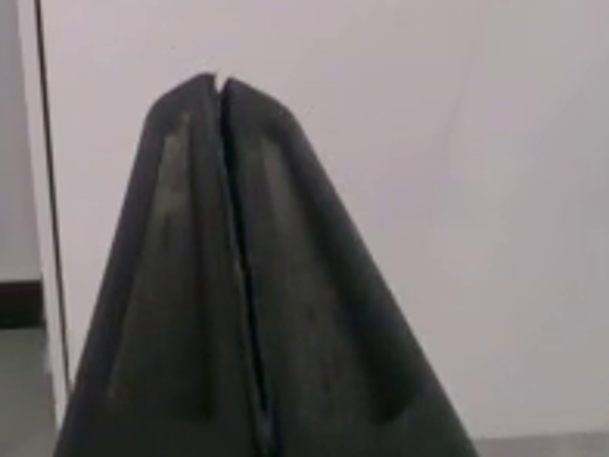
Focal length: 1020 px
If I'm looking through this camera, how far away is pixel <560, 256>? approx. 71.3 cm
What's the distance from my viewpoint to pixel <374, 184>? approx. 63.3 cm
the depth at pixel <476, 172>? approx. 64.2 cm
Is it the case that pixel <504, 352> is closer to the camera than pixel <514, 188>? nope
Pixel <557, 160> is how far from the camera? approx. 64.8 cm
